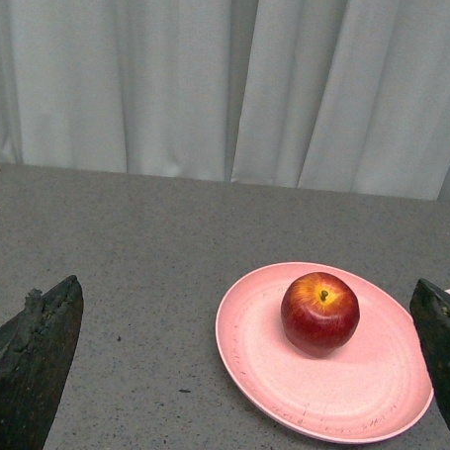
Q1. What's the approach distance from the fingertips to the dark red apple (cm)?
A1. ~21.4 cm

Q2. Would the gripper still be short of the salmon-pink plate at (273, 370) after advancing 9 cm in the direction it points? (yes/no)
A2. yes

Q3. You're trying to reach the dark red apple. Move left or right?
A3. right

Q4. teleop check: sideways distance from claw to the salmon-pink plate (cm)?
A4. 5.8 cm to the right

Q5. Measure how far the dark red apple sits above or below the gripper's centerline in the wrist view. (in cm)
A5. 20.8 cm down

